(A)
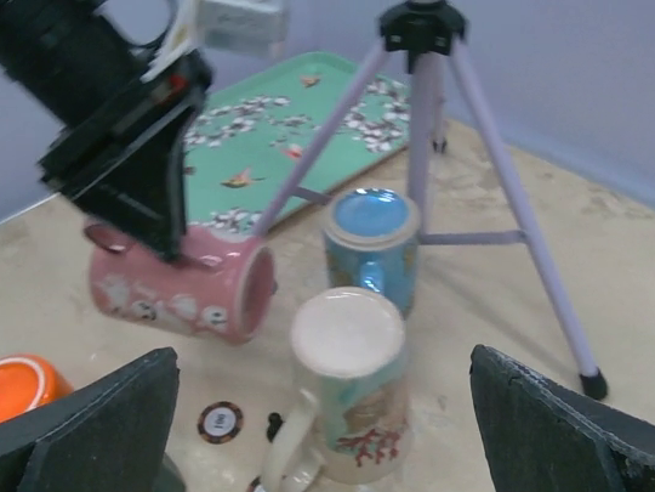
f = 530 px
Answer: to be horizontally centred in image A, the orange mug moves right.
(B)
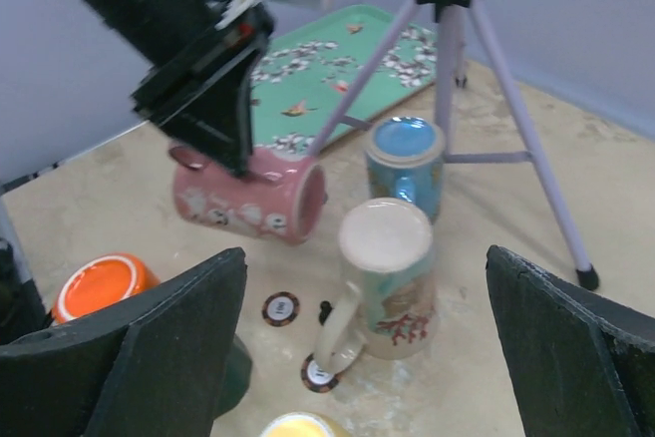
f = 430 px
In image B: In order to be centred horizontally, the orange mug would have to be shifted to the right.
